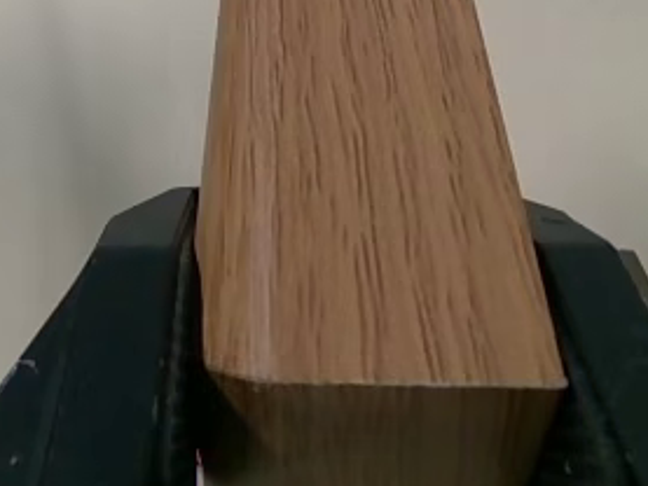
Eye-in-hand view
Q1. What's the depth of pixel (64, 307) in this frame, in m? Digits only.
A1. 0.07

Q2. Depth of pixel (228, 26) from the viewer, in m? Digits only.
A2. 0.09

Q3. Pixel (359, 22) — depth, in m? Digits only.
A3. 0.09

